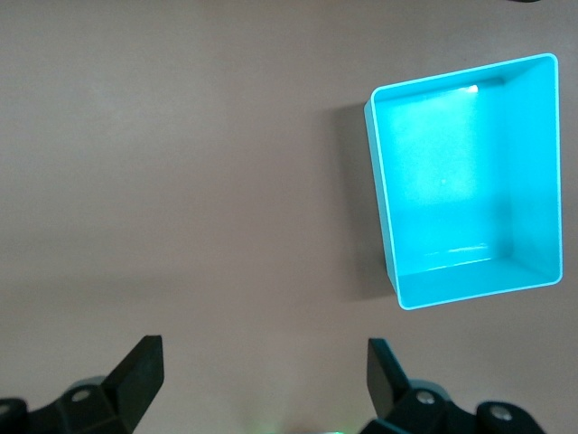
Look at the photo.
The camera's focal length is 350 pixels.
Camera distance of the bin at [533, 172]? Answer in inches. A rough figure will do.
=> 20 in
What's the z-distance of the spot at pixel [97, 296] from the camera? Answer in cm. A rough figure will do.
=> 62 cm
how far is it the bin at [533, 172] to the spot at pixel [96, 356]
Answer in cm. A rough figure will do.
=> 80 cm
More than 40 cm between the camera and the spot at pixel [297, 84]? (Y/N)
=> Y
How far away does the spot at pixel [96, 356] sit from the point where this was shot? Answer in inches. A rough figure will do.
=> 26 in
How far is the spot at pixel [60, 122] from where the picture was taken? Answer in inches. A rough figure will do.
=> 22 in
